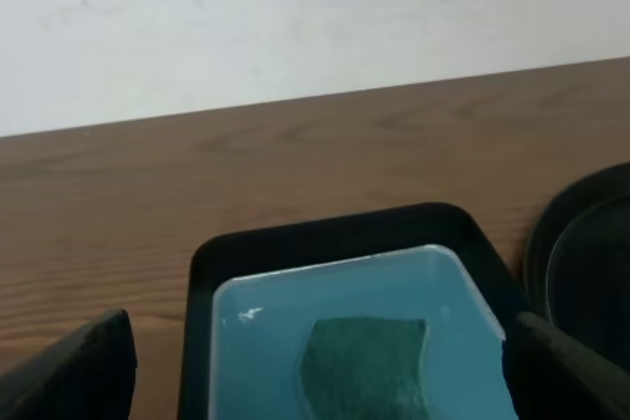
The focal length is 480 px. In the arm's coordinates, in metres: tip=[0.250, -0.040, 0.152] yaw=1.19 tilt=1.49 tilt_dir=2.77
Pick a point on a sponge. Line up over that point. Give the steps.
Sponge: pixel (364, 360)
Going straight down, the gripper lands: below the picture
Offset right in the picture ≈ 0.016 m
Offset up in the picture ≈ 0.092 m
Picture right, in the arm's axes = (cos(yaw), sin(yaw)) = (cos(1.19), sin(1.19)) = (0.372, 0.928)
Picture up, in the arm's axes = (-sin(yaw), cos(yaw)) = (-0.928, 0.372)
Move = offset right · picture right + offset up · picture up = 0.016 · (0.372, 0.928) + 0.092 · (-0.928, 0.372) = (-0.079, 0.049) m
Target = tip + move = (0.250, -0.040) + (-0.079, 0.049) = (0.171, 0.009) m
Length of the move = √((-0.079)² + 0.049²) = 0.093 m
Already lined up (within 0.02 m)? 0.093 ≥ 0.02, so no
